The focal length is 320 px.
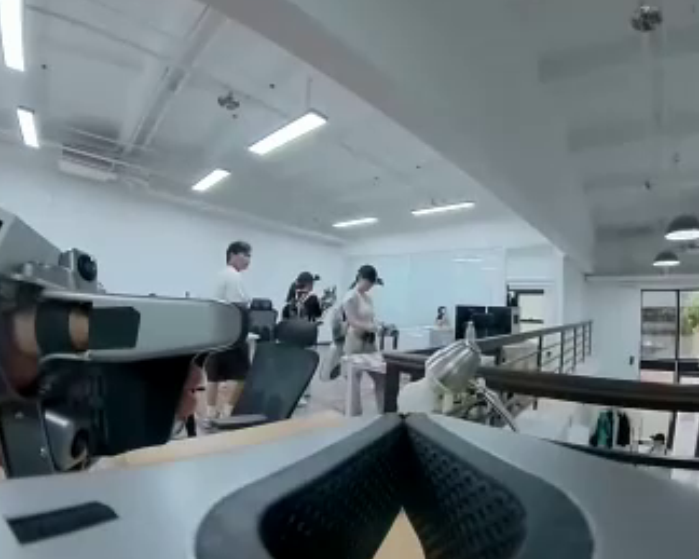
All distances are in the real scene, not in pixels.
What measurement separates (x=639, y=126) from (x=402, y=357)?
4449mm

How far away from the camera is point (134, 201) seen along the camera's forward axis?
562.0 cm

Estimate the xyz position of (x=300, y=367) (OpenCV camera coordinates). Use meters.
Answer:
(-0.255, 0.453, 1.677)

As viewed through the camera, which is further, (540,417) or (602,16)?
(540,417)

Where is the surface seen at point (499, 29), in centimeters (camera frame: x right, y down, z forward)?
(115.3, -207.5, 206.4)

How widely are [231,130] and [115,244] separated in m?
2.959

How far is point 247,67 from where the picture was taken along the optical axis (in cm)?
326.8

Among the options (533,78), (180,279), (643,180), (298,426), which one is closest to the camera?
(298,426)

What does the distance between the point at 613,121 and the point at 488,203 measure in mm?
2687

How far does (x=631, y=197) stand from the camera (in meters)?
4.476

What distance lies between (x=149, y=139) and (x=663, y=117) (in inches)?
290.03

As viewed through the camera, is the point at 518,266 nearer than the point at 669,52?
No

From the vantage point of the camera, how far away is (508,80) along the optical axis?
2.188m

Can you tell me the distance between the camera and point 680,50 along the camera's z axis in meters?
1.671

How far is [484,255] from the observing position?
559.8 centimetres

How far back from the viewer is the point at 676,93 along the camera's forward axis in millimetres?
2174

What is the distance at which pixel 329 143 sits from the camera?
4994mm

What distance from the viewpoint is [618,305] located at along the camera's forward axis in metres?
5.915

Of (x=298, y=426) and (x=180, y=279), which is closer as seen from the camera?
(x=298, y=426)

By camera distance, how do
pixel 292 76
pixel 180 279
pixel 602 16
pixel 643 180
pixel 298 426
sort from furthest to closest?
pixel 180 279 → pixel 643 180 → pixel 292 76 → pixel 602 16 → pixel 298 426

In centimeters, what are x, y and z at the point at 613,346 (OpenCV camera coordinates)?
(594.5, 163.4, 588.3)

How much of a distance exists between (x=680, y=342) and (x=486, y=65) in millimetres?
7899

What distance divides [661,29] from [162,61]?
468.4 centimetres
